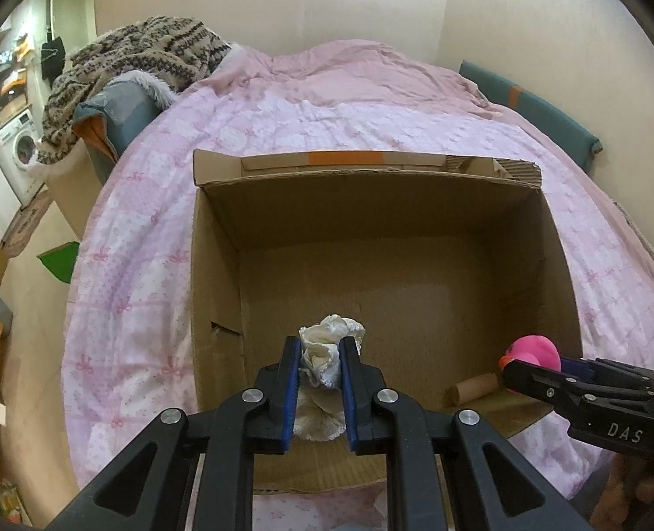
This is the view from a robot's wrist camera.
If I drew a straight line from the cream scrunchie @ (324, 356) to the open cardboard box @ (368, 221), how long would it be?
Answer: 14.1 centimetres
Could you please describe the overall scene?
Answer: An open cardboard box sits on a bed with a pink and white patterned cover, and dark gripper jaws hold a crumpled whitish item over it. A pink object with an orange part is at the right, held by another black gripper. In the background there are piled fabrics, a pale wall and a white washing machine.
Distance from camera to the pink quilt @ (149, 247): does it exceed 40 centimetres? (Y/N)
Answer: N
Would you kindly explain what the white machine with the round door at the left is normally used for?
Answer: It is normally used for washing clothes.
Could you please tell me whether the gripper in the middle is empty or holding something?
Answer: Holding something
